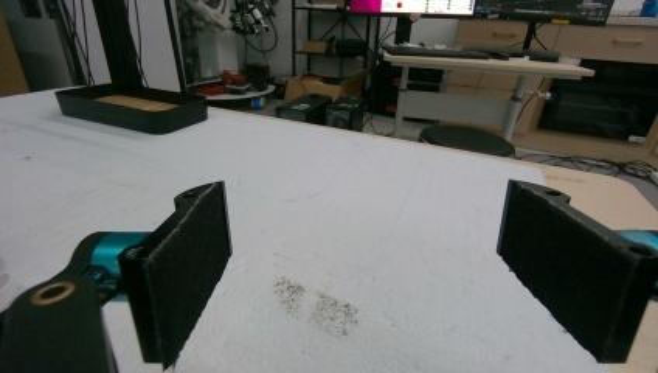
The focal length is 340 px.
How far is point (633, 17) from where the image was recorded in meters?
1.906

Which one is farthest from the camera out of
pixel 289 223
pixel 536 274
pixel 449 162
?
pixel 449 162

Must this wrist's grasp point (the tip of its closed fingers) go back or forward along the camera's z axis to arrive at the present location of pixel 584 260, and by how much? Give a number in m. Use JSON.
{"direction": "back", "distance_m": 0.042}

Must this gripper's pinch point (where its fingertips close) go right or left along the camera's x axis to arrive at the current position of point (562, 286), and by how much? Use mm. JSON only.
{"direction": "right", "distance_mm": 45}

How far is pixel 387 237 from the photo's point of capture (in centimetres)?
24.6

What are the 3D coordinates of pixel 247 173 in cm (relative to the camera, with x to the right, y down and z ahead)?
(-8.0, -1.2, 33.3)

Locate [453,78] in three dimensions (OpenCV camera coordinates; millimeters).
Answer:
(845, -725, 2273)

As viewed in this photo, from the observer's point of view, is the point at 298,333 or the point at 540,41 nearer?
the point at 298,333

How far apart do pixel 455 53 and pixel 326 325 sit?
156.2 centimetres

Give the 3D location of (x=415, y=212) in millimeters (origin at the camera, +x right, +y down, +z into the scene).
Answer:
(71, 22, 280)

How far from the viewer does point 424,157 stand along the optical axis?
0.389 metres

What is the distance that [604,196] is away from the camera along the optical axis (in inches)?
14.27

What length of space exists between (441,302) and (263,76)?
3.355 m

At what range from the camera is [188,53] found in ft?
9.760

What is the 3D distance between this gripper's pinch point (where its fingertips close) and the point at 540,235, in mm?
53

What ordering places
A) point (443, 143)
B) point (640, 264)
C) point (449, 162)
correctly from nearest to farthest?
point (640, 264) < point (449, 162) < point (443, 143)

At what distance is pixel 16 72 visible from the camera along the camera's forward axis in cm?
155.3

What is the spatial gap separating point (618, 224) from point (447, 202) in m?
0.167

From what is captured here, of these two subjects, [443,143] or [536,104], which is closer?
[443,143]

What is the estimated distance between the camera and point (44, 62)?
74.16 inches

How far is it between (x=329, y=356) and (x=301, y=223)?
0.115 metres

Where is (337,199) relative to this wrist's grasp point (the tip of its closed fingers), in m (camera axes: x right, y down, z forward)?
(-0.001, 0.005, 0.181)

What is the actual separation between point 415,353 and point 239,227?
0.147 metres

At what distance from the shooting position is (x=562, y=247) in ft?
0.253

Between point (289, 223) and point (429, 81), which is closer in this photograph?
point (289, 223)

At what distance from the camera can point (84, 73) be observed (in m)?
1.200

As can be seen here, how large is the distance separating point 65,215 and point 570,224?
309 millimetres
